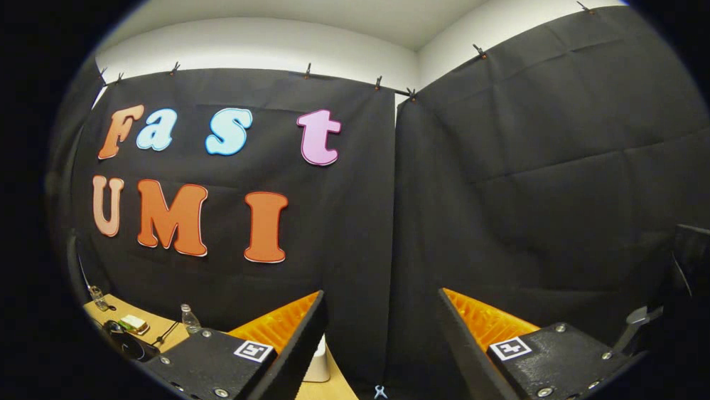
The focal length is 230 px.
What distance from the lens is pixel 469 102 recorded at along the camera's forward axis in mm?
652

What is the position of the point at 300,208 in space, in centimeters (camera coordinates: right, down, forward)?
(-19.4, 3.4, 79.9)

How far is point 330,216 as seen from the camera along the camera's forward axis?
831 millimetres

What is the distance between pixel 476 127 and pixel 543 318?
26.47 inches

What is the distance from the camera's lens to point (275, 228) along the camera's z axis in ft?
2.496

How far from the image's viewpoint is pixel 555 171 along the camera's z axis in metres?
0.374

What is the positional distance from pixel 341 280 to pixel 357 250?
0.491ft

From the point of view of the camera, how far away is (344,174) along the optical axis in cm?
86.0

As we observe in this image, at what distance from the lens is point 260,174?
29.68 inches

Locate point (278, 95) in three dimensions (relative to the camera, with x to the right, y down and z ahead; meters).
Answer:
(-0.333, -0.487, 0.817)

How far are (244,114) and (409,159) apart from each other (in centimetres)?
70.6

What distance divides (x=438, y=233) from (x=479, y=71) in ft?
2.276

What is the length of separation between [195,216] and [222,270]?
0.766 ft

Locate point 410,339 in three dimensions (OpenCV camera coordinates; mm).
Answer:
(200, 630, 725)

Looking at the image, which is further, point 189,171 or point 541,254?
point 189,171

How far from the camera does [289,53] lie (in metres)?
1.721

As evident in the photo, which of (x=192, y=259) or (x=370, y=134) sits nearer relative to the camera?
(x=192, y=259)

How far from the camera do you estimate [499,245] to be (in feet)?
1.703

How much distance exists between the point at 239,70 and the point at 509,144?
113.4 centimetres

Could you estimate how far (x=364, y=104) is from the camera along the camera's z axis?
934mm

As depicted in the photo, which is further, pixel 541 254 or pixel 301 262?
pixel 301 262

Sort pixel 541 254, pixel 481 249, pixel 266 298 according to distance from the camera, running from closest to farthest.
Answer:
pixel 541 254
pixel 481 249
pixel 266 298

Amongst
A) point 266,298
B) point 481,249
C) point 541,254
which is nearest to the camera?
point 541,254
